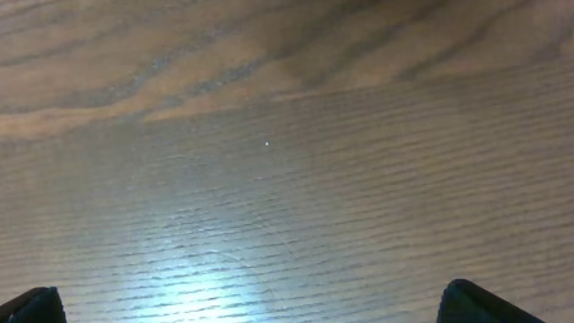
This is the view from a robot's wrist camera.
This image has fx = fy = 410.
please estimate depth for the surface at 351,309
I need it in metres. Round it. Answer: 0.23
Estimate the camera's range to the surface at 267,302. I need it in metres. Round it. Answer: 0.23
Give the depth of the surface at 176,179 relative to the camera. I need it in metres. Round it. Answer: 0.23
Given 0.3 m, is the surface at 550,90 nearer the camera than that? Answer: Yep.
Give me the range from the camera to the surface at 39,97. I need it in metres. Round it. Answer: 0.23
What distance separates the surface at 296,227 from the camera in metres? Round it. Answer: 0.23
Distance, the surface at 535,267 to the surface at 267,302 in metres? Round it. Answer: 0.14
